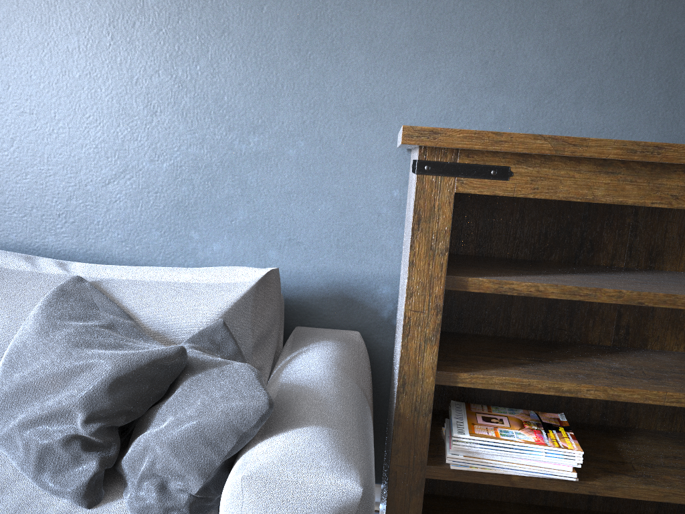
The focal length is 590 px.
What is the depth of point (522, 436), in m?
1.523
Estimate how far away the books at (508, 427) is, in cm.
152.8
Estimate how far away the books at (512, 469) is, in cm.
153.4
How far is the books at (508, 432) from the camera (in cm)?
153.1
